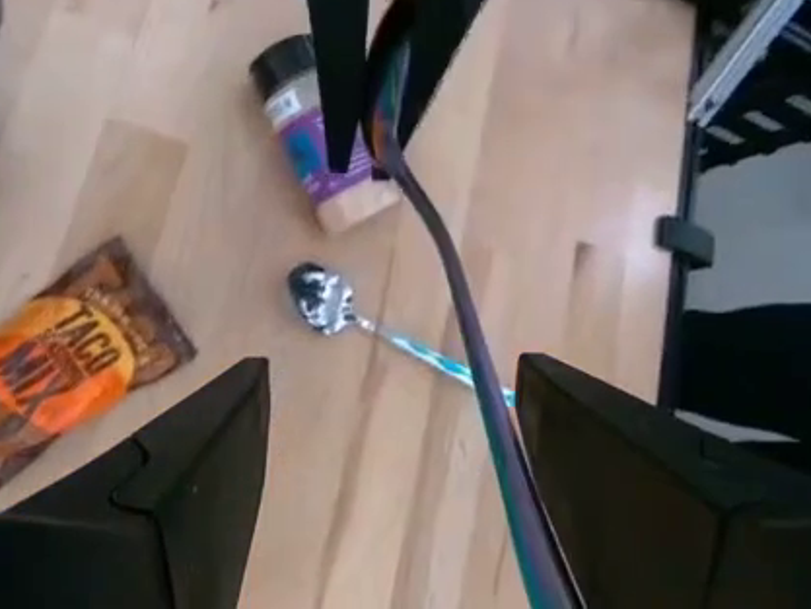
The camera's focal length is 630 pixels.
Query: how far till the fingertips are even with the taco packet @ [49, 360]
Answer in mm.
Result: approximately 173 millimetres
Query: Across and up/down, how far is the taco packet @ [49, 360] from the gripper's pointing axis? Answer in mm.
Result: left by 147 millimetres / down by 92 millimetres
